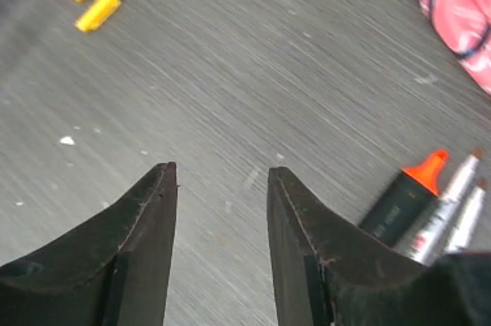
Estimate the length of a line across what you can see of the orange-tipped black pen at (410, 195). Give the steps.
Physical size ~ 2.6 cm
Endpoints: (393, 180), (425, 208)
Size in the image = sqrt((425 - 393)**2 + (208 - 180)**2) = 43 px
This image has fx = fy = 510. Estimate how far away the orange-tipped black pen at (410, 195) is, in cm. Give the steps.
Depth = focal length * physical size / size in the image = 510 * 2.6 / 43 = 30.8 cm
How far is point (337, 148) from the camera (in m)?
0.352
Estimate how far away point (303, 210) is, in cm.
10.5
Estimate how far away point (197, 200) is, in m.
0.370
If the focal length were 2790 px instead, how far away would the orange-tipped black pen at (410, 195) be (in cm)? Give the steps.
Depth = focal length * physical size / size in the image = 2790 * 2.6 / 43 = 168.7 cm
